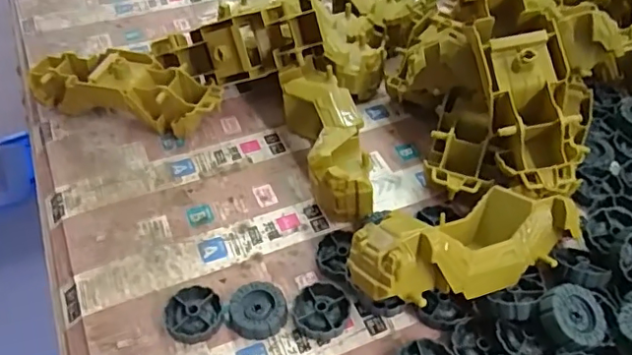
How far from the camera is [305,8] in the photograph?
1.591 ft

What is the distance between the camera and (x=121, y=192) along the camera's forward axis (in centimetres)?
46.1

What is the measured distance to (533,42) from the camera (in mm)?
403

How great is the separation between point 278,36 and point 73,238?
25.9 centimetres

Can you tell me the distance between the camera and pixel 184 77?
1.648ft

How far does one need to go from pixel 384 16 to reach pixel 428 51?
0.409 feet

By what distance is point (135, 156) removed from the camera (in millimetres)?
487

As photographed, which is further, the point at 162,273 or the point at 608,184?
the point at 608,184

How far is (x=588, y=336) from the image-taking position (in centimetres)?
32.7

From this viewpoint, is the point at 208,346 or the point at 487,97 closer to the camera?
the point at 208,346

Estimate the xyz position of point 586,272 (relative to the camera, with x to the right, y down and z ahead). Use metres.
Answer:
(0.183, 0.065, 0.374)

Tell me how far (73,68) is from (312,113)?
23.0cm

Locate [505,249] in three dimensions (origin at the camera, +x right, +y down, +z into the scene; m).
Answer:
(0.123, 0.047, 0.359)

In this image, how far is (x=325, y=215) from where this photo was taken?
442 mm

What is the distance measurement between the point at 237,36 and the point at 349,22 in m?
0.12

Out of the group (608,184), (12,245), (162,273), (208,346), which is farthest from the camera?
(12,245)

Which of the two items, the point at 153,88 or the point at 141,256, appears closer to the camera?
the point at 141,256

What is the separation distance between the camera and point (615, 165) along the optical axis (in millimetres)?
475

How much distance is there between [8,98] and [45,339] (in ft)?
2.60

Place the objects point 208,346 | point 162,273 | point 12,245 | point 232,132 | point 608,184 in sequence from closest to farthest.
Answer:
point 208,346
point 162,273
point 608,184
point 232,132
point 12,245

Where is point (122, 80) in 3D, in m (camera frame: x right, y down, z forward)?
(-0.173, -0.087, 0.497)

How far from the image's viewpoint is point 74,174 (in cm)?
47.8

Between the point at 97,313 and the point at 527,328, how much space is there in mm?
285
